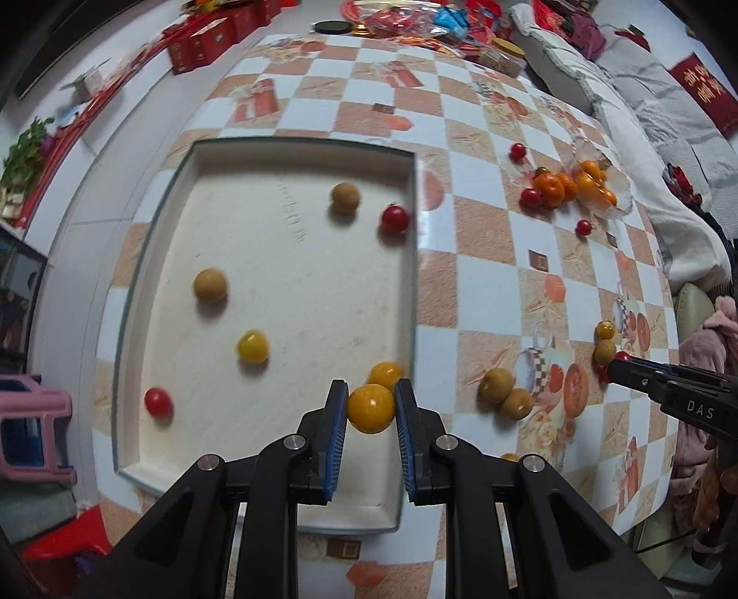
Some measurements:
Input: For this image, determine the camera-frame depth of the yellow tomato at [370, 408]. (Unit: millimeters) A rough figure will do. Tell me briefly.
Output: Close to 104 mm.
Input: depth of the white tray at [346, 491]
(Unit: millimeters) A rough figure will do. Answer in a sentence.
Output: The camera is 174 mm from the white tray at [346, 491].
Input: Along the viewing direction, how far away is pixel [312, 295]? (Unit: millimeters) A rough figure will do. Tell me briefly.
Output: 203 mm or so.
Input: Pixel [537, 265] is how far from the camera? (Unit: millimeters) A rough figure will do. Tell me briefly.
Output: Maybe 244 mm.
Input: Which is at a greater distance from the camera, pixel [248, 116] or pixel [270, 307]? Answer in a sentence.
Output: Pixel [248, 116], it's more distant.
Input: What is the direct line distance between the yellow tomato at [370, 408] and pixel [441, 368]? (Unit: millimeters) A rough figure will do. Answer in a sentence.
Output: That's roughly 116 mm.
